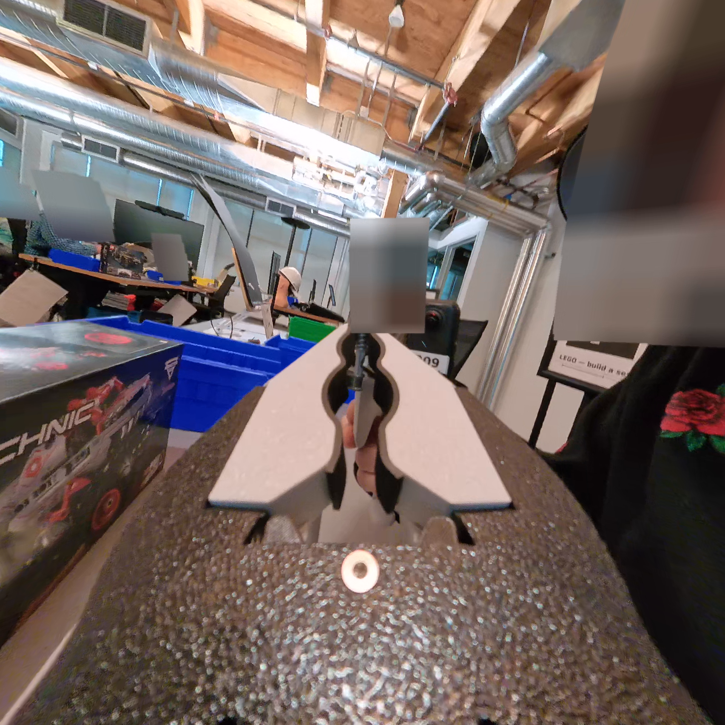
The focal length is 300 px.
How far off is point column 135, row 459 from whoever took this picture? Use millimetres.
About 257 millimetres
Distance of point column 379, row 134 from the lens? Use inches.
About 128.5 inches
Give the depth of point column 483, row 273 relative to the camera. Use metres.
About 4.142 metres
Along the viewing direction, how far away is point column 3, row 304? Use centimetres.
About 233.5 centimetres
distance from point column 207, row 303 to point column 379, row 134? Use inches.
About 127.4 inches
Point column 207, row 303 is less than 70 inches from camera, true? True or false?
False
